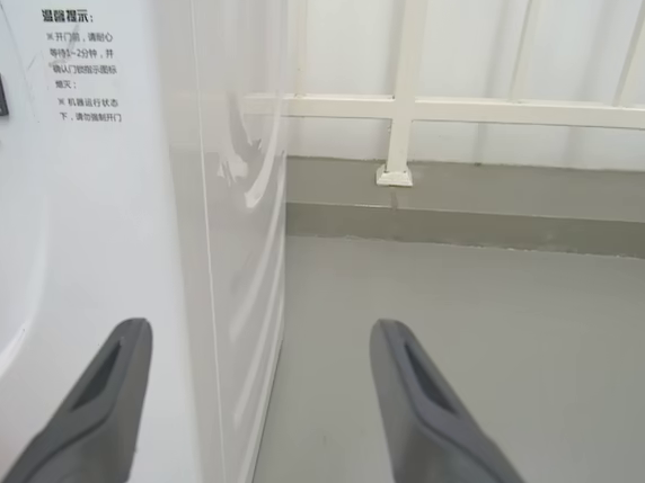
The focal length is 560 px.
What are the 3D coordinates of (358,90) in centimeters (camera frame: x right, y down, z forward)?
(6.6, -30.1, 116.4)

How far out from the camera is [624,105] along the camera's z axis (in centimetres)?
114.1

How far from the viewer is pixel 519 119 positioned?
113.4cm

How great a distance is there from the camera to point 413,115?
3.715 feet

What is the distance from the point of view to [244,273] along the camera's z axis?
1.451 ft

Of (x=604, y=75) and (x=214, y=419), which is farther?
(x=604, y=75)

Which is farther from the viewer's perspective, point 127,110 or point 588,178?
point 588,178

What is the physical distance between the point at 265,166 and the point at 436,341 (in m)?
0.453

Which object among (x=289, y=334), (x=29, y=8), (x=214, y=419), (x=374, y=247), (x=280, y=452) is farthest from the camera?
(x=374, y=247)

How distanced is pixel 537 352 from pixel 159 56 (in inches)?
29.75

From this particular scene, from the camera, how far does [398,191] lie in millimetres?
1152

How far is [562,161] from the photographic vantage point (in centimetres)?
126.2

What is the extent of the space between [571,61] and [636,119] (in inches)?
6.41

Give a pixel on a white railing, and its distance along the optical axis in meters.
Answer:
(536,112), 1.128 meters

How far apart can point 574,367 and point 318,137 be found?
0.678 metres

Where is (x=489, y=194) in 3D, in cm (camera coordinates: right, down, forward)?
(32.3, -8.9, 115.8)

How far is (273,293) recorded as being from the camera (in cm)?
64.0

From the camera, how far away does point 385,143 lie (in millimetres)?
1220
